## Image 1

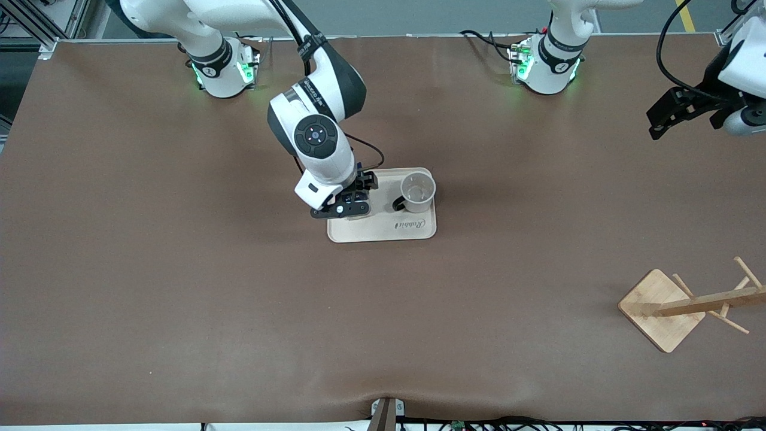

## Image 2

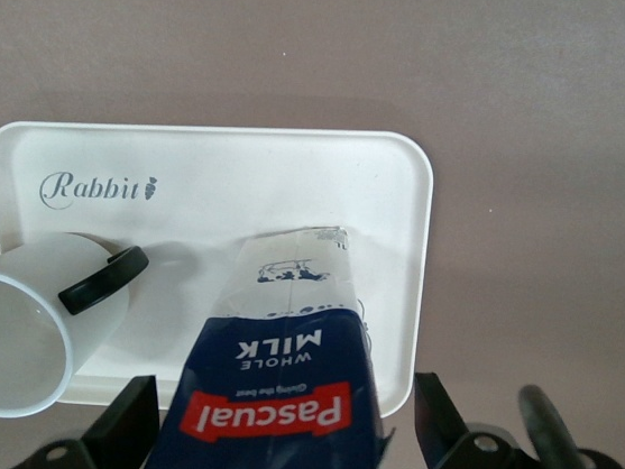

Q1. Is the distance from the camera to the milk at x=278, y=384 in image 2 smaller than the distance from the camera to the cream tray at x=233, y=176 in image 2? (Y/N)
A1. Y

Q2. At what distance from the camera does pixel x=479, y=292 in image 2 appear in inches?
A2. 12.5 inches

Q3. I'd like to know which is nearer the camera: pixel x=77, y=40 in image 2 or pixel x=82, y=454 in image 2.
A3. Pixel x=82, y=454 in image 2

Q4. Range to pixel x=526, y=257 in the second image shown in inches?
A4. 12.2 inches

